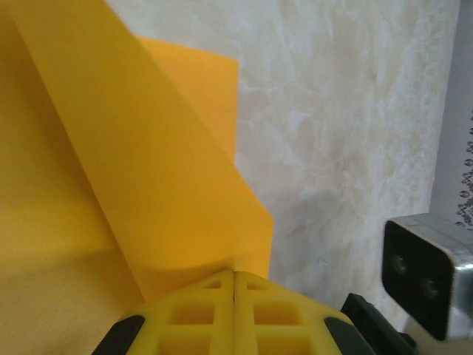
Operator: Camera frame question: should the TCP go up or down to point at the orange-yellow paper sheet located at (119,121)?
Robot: It has to go up to point at the orange-yellow paper sheet located at (119,121).
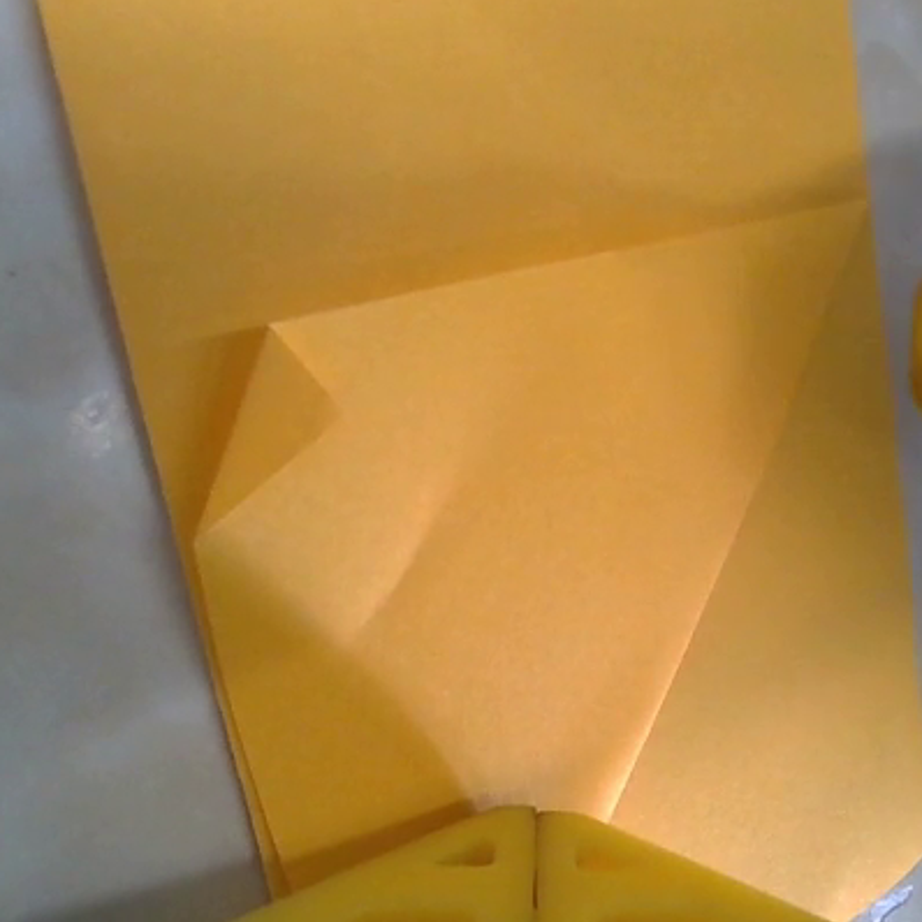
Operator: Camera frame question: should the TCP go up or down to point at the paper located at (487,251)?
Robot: It has to go up to point at the paper.
